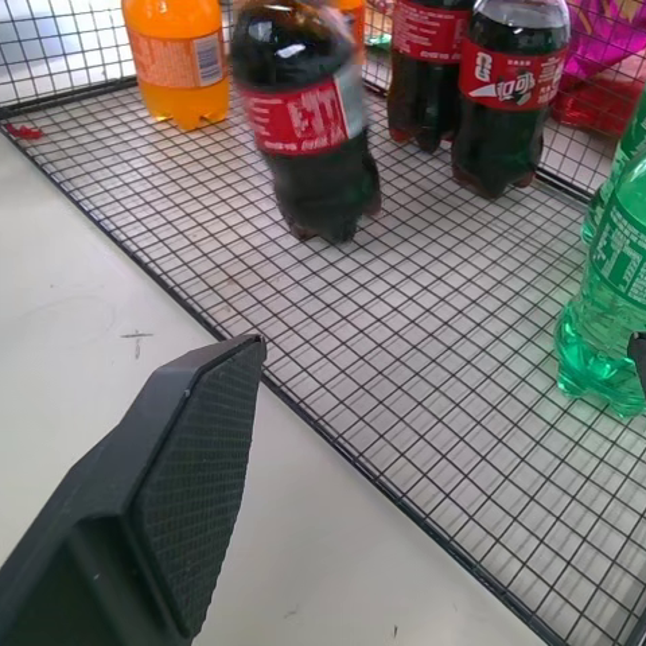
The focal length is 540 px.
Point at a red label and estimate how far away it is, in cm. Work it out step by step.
Position in the image: (502, 81)
Edges: (460, 71), (558, 83)
Span in pixels = sqrt((558 - 460)^2 + (83 - 71)^2) = 99 px
Physical span ≈ 5.8 cm
Distance from the camera = focal length * physical span / span in pixels = 540 * 5.8 / 99 = 31.6 cm
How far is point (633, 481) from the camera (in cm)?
23.7
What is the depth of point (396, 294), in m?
0.301
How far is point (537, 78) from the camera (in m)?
0.305
